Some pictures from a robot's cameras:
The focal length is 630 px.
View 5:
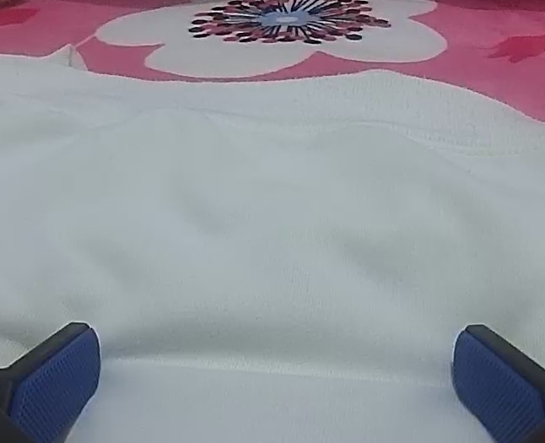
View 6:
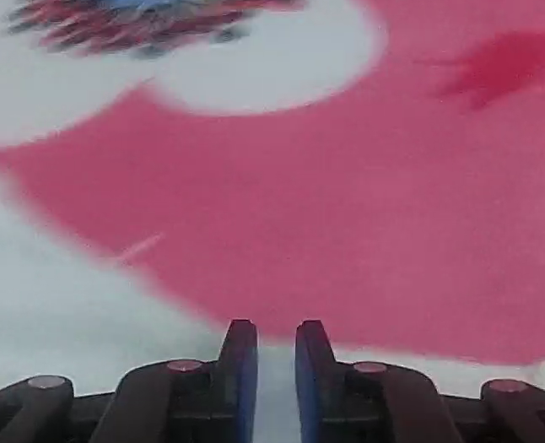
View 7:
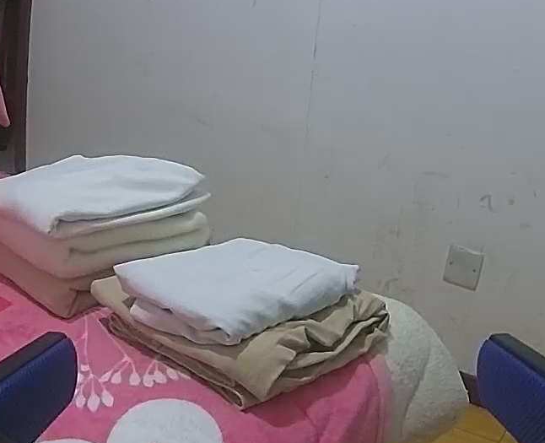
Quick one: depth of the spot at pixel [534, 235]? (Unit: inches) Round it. 51 in.
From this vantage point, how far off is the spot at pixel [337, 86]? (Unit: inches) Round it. 58 in.
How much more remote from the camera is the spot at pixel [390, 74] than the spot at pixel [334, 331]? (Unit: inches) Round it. 32 in.
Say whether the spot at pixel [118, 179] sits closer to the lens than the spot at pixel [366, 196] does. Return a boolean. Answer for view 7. True
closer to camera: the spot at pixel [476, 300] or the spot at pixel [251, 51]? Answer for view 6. The spot at pixel [476, 300].
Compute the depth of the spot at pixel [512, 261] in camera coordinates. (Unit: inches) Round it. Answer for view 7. 52 in.
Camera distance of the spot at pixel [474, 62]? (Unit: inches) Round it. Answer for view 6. 11 in.
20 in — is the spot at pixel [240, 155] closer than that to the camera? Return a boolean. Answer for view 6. True
